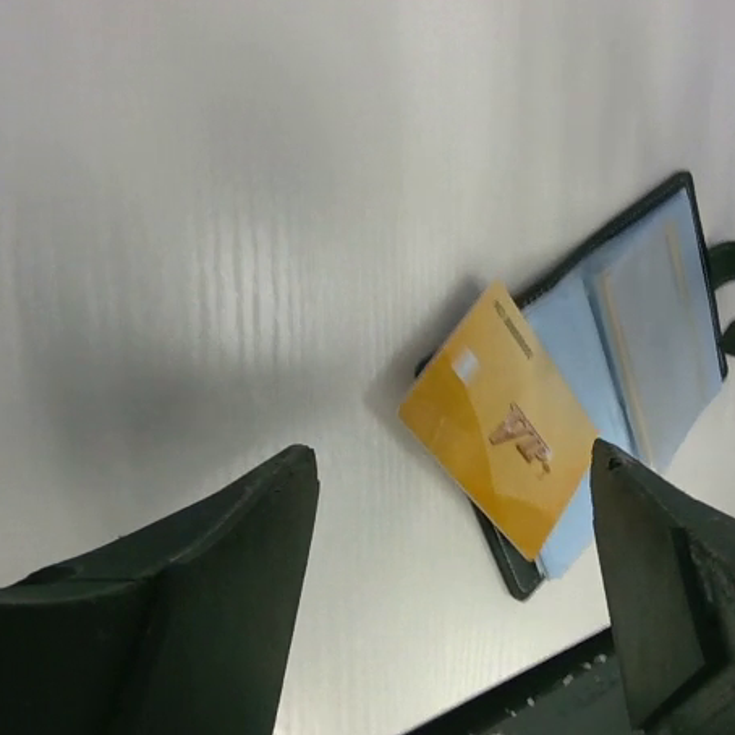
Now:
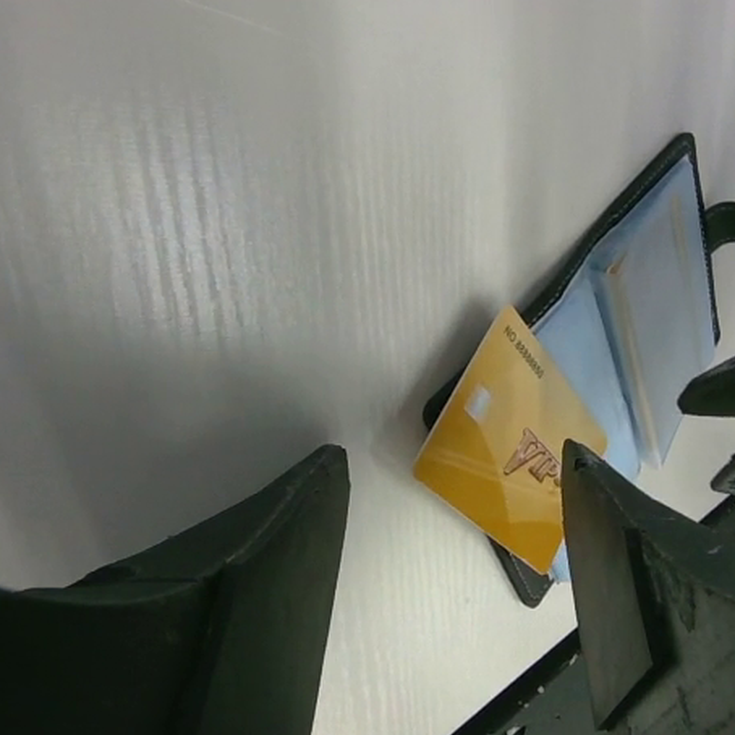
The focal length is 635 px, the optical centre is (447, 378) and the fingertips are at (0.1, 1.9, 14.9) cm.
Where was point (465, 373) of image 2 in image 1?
[453, 334]
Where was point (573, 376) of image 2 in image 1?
[565, 367]
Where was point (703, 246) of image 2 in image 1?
[704, 278]
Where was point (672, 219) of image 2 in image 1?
[668, 243]
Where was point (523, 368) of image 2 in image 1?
[512, 345]
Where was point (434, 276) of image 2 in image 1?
[432, 244]
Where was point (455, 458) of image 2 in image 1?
[441, 413]
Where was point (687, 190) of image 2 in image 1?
[684, 220]
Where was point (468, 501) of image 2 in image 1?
[454, 459]
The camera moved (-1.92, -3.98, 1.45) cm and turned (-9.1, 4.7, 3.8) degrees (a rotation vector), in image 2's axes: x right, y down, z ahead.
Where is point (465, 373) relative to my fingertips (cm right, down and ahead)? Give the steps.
Same point in image 1: (453, 334)
Lens distortion: small
Without the rotation = (453, 334) rotated by (9.1, -4.7, -3.8) degrees = (394, 232)
Parallax in y = 232 − 373 = -141 px
Pixels from centre = 232 − 378 = -146 px
Depth = (focal length × move down − pixels from centre × move ahead) ÷ parallax = (635 × (-3.98) − (-146) × 1.45) ÷ (-141) = (-2527.3 − (-211.7)) ÷ (-141) = -2315.6 ÷ (-141) = 16.4 cm
Right of the camera = (x − centre x) × depth ÷ focal length = (465 − 447) × 16.4 ÷ 635 = 0.5 cm
Down from the camera = (y − centre y) × depth ÷ focal length = (373 − 378) × 16.4 ÷ 635 = -0.1 cm
Offset = (right, down, depth) − fingertips = (0.5, -0.1, 16.4) − (0.1, 1.9, 14.9) = (0.4, -2.0, 1.5) cm
If I closed now, would that point be between the fingertips? no
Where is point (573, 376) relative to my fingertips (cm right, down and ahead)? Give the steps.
Same point in image 1: (565, 367)
Lens distortion: small
Without the rotation = (565, 367) rotated by (9.1, -4.7, -3.8) degrees = (509, 260)
Parallax in y = 260 − 376 = -116 px
Pixels from centre = 260 − 378 = -118 px
Depth = (focal length × move down − pixels from centre × move ahead) ÷ parallax = (635 × (-3.98) − (-118) × 1.45) ÷ (-116) = (-2527.3 − (-171.1)) ÷ (-116) = -2356.2 ÷ (-116) = 20.3 cm
Right of the camera = (x − centre x) × depth ÷ focal length = (573 − 447) × 20.3 ÷ 635 = 4.0 cm
Down from the camera = (y − centre y) × depth ÷ focal length = (376 − 378) × 20.3 ÷ 635 = -0.1 cm
Offset = (right, down, depth) − fingertips = (4.0, -0.1, 20.3) − (0.1, 1.9, 14.9) = (3.9, -2.0, 5.4) cm
If I closed now, would that point be between the fingertips? no
